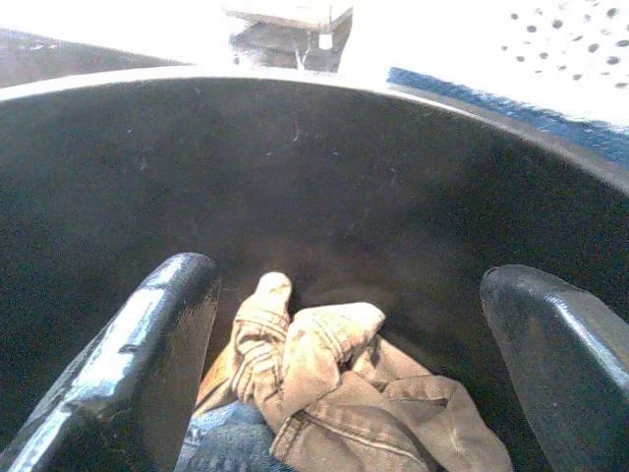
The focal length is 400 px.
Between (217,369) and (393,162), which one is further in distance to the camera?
(217,369)

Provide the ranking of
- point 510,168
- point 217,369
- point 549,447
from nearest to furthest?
point 549,447 → point 510,168 → point 217,369

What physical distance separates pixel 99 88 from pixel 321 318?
0.19 m

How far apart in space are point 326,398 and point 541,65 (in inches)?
8.33

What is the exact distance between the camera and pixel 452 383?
245 mm

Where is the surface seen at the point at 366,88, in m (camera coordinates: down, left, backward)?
(-0.060, -0.020, -0.163)

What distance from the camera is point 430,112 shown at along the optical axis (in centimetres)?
15.9

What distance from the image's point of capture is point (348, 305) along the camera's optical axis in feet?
0.94

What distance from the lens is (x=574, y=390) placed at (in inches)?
2.65

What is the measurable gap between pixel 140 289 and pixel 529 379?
79mm

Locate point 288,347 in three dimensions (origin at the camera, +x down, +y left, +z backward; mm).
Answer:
(75, 19, -268)

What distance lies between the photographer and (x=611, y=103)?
15.0cm

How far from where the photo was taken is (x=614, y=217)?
0.13m

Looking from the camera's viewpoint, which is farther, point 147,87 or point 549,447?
point 147,87

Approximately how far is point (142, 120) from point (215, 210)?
0.234 feet

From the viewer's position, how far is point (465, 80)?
184mm

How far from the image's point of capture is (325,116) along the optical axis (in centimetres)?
18.0

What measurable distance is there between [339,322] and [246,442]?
96 mm

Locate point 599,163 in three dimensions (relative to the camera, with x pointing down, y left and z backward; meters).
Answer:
(-0.024, -0.095, -0.135)

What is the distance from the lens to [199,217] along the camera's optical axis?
233mm

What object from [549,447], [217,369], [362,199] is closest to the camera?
[549,447]

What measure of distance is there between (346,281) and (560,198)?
0.15 metres
